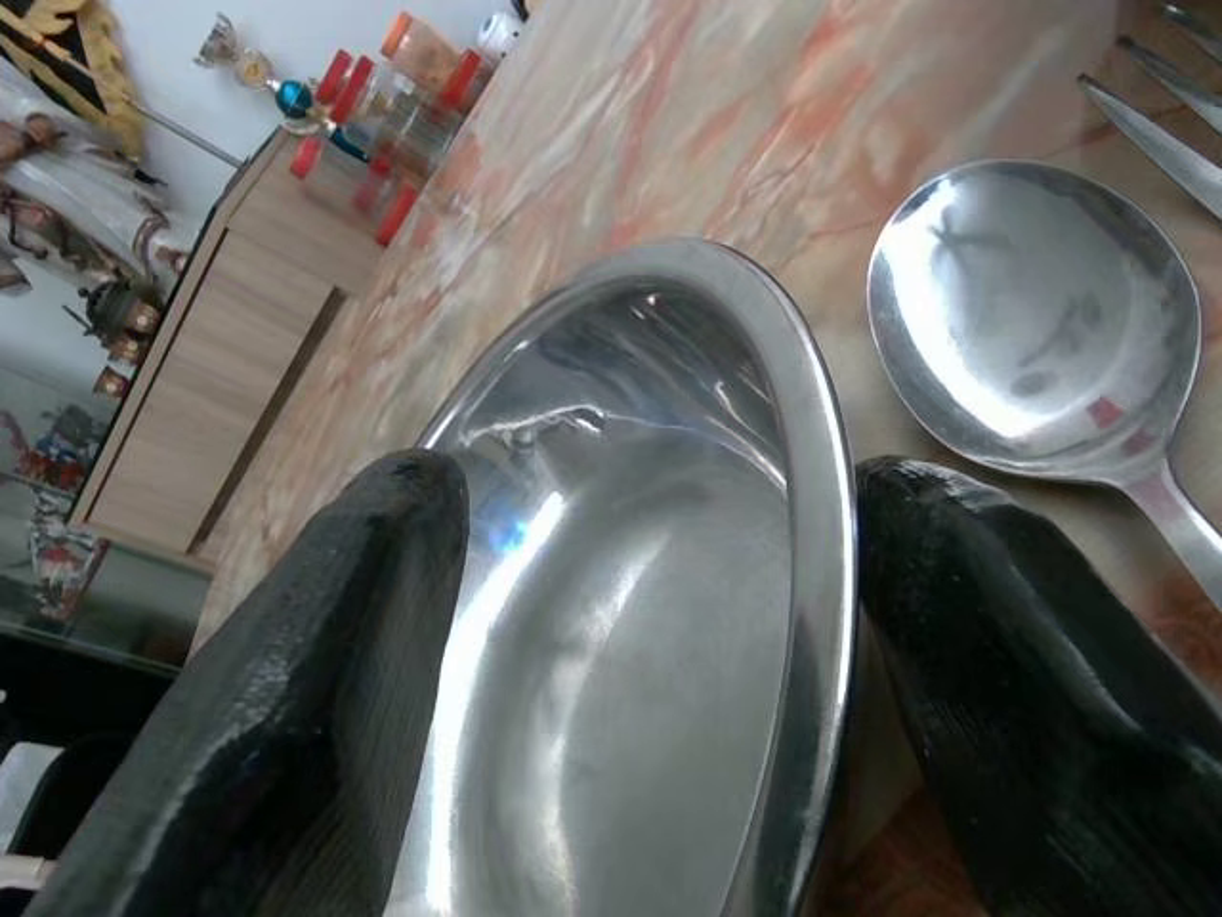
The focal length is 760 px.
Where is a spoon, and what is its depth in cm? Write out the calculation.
Position in the image: (1032, 325)
Opposite edges: (1018, 475), (1162, 231)
Size in the image = √((1162 − 1018)² + (475 − 231)²) = 283 px
Actual size ≈ 3.8 cm
Distance from the camera = focal length × actual size ÷ size in the image = 760 × 3.8 ÷ 283 = 10.2 cm
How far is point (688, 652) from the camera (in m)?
0.15
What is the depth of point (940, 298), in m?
0.12
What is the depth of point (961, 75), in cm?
16.6
